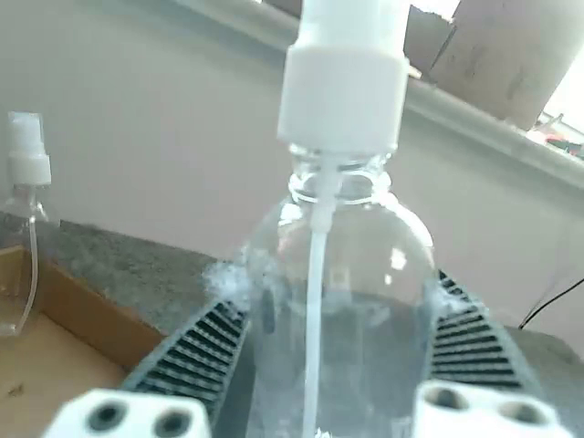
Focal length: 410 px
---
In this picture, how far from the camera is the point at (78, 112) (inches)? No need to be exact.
16 inches
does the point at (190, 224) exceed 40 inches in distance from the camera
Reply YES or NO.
NO
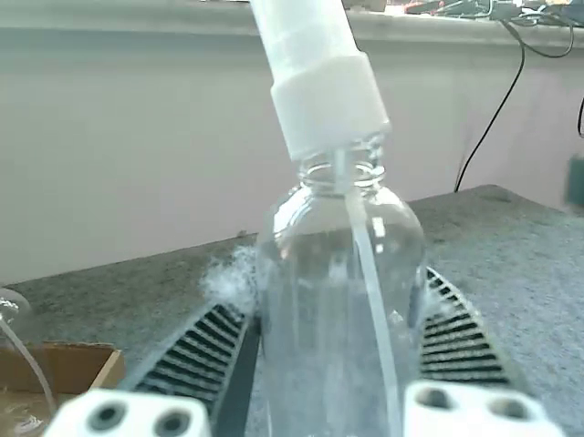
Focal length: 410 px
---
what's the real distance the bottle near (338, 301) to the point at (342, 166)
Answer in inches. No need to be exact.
1 inch
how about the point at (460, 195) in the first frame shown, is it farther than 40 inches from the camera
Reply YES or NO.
NO
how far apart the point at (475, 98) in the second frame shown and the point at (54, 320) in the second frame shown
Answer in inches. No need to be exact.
24 inches
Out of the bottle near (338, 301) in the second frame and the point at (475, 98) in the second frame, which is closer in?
The bottle near (338, 301) in the second frame
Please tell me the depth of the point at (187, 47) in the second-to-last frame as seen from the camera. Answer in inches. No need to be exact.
15 inches
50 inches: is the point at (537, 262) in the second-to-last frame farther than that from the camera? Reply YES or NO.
NO
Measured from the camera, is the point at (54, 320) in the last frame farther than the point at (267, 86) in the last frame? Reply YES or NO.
NO
